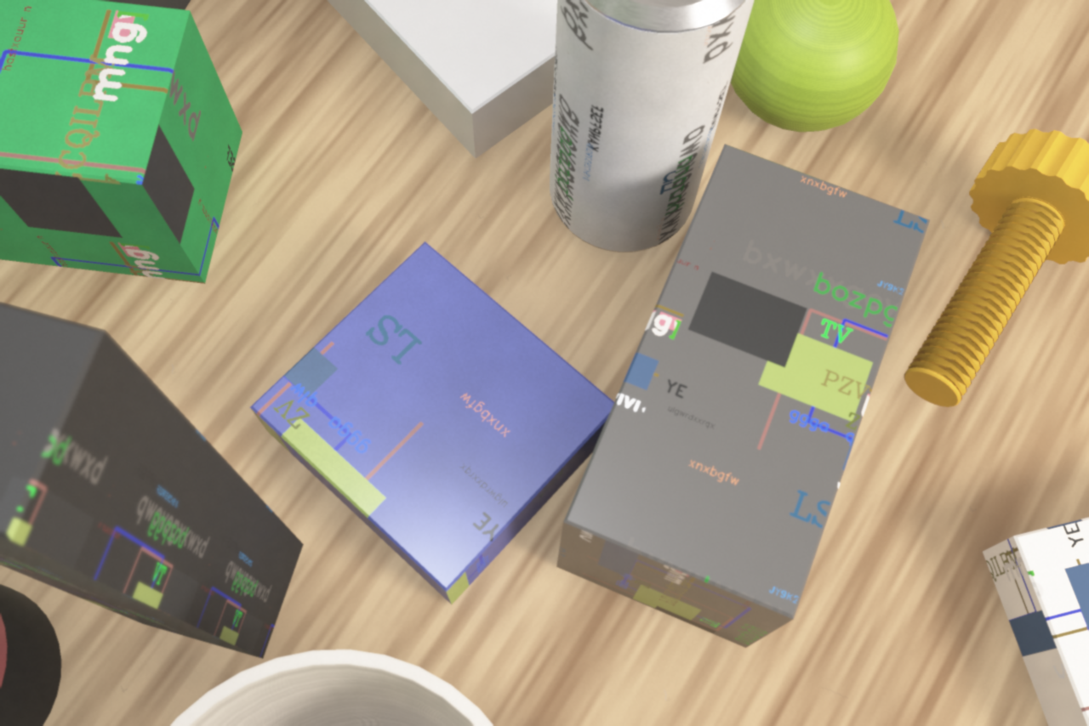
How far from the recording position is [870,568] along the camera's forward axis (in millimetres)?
366

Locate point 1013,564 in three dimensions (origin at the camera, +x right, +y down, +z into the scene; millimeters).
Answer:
(145, 62, 349)

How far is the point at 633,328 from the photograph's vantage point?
1.294ft

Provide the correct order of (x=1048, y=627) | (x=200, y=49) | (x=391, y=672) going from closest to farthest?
(x=391, y=672), (x=1048, y=627), (x=200, y=49)

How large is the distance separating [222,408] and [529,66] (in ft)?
0.519

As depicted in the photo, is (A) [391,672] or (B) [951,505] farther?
(B) [951,505]

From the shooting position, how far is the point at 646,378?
0.315 m

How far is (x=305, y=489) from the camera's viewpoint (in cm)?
37.2

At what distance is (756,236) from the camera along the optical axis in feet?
1.085

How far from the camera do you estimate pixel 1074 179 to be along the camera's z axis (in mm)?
365

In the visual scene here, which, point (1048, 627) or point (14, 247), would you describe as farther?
point (14, 247)

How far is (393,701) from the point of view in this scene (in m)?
0.279

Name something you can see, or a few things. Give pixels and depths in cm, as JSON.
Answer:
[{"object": "bolt", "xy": [1029, 229], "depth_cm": 37.4}]

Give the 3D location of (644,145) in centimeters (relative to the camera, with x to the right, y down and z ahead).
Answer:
(3.0, -6.4, 33.3)

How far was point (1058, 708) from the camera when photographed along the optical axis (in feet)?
1.117

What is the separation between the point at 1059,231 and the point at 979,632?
13.7 cm

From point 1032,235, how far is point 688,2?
0.539 feet

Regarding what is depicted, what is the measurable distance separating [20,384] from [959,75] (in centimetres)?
36.6
